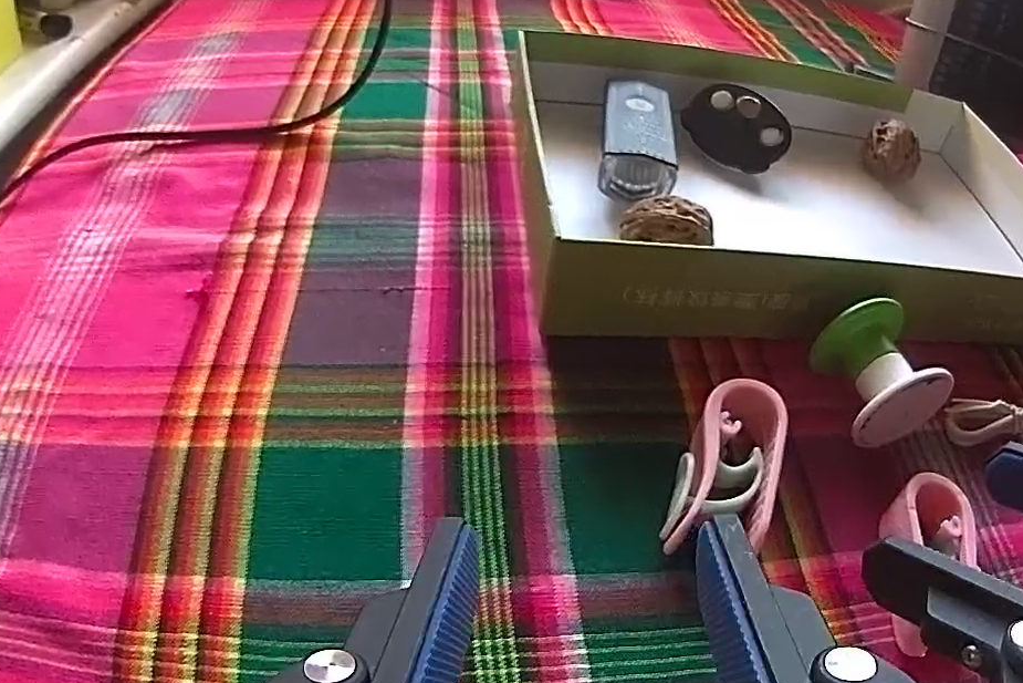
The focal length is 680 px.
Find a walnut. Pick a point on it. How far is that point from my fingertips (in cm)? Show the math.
Where the fingertips would meet: at (583, 539), depth ≈ 13.1 cm
Walnut: at (655, 219), depth ≈ 20.2 cm
Ahead = object depth − fingertip depth = 20.2 − 13.1 = 7.1 cm
Right of the fingertips ≈ 2.1 cm
Down from the fingertips ≈ -7.7 cm
Total distance = √(ahead² + right² + down²) = √(7.1² + 2.1² + (-7.7)²) = 10.7 cm
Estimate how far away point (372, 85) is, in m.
0.283
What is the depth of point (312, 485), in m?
0.153
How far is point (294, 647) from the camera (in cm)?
12.6
